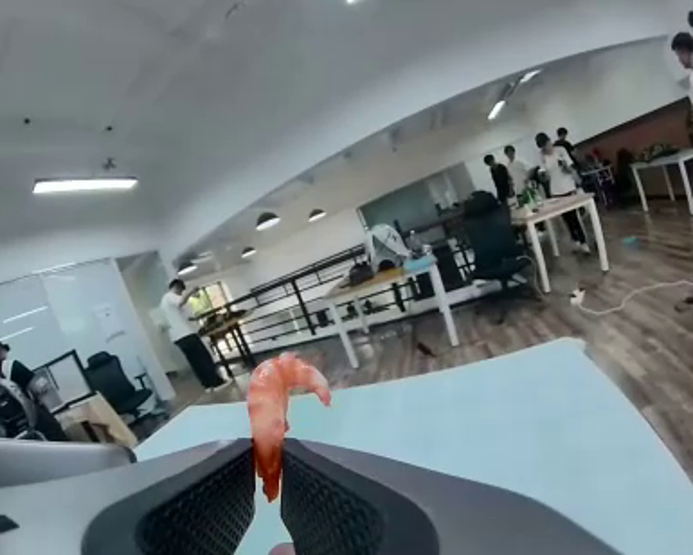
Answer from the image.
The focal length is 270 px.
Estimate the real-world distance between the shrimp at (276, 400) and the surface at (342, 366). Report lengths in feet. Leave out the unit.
8.4
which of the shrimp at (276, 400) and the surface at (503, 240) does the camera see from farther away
surface at (503, 240)
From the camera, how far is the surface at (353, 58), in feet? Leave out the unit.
9.3
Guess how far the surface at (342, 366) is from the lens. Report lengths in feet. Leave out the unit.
8.3
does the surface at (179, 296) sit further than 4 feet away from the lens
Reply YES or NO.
YES
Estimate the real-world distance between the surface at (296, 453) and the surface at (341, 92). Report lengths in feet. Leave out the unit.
11.9
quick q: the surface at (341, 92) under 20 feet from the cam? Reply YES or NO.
YES
